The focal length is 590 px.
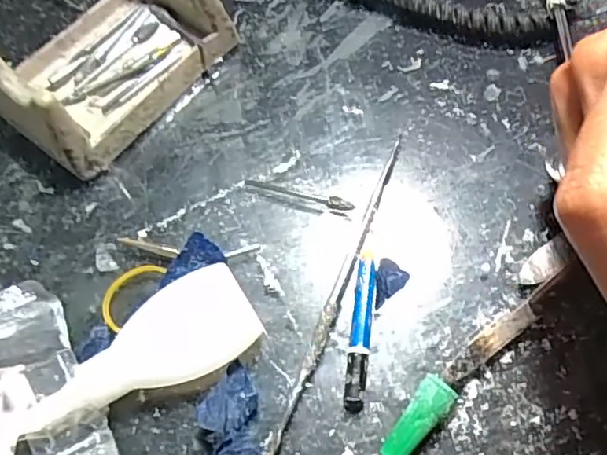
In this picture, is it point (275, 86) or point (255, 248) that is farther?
point (275, 86)

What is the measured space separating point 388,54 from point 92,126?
14.0 centimetres

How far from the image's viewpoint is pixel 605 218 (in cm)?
10.5

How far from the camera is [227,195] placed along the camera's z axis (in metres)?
0.26

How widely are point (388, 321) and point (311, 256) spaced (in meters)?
0.04

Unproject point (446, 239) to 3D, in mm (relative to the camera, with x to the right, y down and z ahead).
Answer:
(60, 5, 243)

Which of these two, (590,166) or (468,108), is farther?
(468,108)

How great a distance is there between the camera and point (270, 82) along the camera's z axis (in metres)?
0.28

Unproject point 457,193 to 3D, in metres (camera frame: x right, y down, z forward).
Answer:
(0.067, -0.015, 0.253)

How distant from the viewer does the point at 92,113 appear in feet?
0.89

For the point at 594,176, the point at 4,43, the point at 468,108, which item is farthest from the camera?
the point at 4,43

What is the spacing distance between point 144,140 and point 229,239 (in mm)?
64

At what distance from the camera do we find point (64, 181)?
0.874ft

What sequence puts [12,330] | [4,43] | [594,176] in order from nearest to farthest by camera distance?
[594,176] → [12,330] → [4,43]

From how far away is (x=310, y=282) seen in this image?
9.47 inches

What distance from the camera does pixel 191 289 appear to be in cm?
22.8

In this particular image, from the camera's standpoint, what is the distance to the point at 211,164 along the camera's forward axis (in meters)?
0.27

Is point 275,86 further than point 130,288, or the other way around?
point 275,86

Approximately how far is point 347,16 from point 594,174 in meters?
0.21

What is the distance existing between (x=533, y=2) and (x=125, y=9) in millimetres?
204

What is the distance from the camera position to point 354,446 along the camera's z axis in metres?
0.21

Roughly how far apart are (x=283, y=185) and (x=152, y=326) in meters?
0.08

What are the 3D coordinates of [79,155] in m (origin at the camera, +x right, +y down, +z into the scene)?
(-0.092, -0.030, 0.253)
